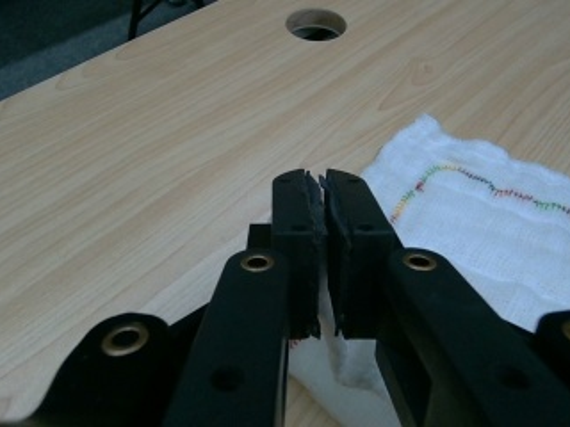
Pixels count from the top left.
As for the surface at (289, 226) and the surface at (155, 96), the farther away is the surface at (155, 96).
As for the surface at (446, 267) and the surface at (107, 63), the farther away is the surface at (107, 63).
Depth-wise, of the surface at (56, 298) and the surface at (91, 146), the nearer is the surface at (56, 298).
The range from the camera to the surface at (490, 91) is 27.0 centimetres.
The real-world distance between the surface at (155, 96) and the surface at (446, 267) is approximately 24.2 centimetres.
